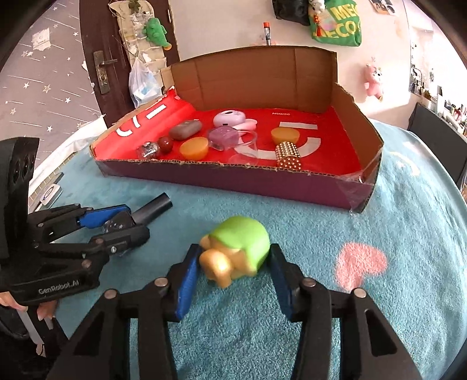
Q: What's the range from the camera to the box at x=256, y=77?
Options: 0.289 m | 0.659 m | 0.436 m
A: 0.289 m
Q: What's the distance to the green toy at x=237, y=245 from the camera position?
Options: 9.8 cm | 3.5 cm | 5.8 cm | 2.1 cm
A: 9.8 cm
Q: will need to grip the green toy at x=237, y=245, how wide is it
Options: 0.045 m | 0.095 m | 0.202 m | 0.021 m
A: 0.045 m
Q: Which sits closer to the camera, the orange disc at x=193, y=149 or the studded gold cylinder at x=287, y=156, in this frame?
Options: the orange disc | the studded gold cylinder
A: the studded gold cylinder
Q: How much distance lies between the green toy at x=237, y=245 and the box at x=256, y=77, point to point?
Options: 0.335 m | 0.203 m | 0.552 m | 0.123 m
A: 0.335 m
